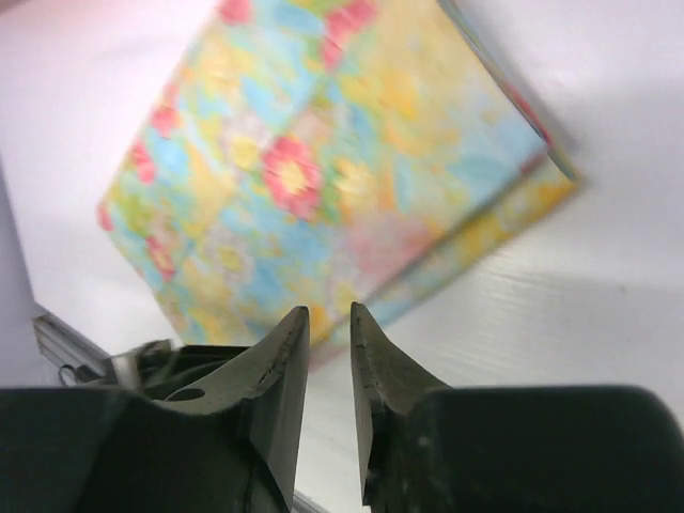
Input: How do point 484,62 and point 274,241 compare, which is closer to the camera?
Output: point 484,62
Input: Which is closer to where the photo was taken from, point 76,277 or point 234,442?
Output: point 234,442
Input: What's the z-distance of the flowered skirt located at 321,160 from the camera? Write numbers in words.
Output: twenty-four centimetres
